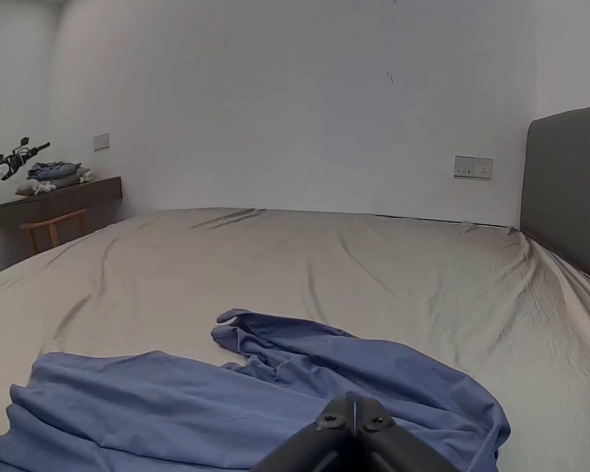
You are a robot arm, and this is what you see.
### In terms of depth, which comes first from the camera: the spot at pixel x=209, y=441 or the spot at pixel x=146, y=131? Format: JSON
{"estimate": "spot at pixel x=209, y=441"}

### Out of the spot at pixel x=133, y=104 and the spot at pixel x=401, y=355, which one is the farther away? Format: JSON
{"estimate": "spot at pixel x=133, y=104"}

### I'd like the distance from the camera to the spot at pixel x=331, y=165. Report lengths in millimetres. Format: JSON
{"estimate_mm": 1387}

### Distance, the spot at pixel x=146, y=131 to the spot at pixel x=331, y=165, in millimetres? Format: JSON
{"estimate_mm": 1111}

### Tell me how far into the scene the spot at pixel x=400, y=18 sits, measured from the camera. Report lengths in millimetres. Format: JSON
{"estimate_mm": 1120}

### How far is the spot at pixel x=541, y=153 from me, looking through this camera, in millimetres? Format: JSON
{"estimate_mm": 902}

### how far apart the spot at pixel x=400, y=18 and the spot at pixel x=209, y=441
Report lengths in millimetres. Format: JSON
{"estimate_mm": 1546}

